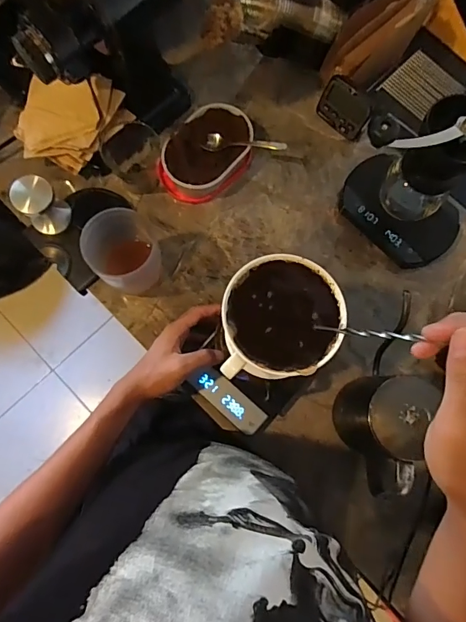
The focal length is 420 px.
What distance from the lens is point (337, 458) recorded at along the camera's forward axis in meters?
0.553

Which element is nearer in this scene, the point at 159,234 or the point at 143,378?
the point at 143,378

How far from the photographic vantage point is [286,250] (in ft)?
2.039

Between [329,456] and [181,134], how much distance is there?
498 millimetres

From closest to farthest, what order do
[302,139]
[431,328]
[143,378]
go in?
1. [431,328]
2. [143,378]
3. [302,139]

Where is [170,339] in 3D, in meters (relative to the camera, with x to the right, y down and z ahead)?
(-0.076, 0.035, 0.509)

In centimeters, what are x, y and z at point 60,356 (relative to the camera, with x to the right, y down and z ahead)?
(-61.1, 16.2, 148.2)

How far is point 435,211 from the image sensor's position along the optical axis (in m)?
0.583

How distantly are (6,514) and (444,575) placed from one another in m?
0.367

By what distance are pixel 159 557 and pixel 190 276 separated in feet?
1.394

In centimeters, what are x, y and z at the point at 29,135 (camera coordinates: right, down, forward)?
(-29.3, -25.2, 60.5)

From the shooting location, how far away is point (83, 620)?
18.9 cm

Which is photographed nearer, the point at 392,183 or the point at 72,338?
the point at 392,183

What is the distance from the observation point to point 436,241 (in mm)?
607

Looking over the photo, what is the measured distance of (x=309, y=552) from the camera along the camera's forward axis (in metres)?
0.300

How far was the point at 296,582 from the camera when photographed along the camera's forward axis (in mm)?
265

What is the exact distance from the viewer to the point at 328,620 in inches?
9.77

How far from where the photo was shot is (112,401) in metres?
0.472

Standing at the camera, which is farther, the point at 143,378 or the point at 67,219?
the point at 67,219

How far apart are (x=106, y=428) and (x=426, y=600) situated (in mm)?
331

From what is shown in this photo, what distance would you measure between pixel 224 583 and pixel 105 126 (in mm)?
583

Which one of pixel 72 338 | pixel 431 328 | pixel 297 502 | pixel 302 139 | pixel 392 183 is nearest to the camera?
pixel 431 328

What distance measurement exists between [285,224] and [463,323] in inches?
16.15
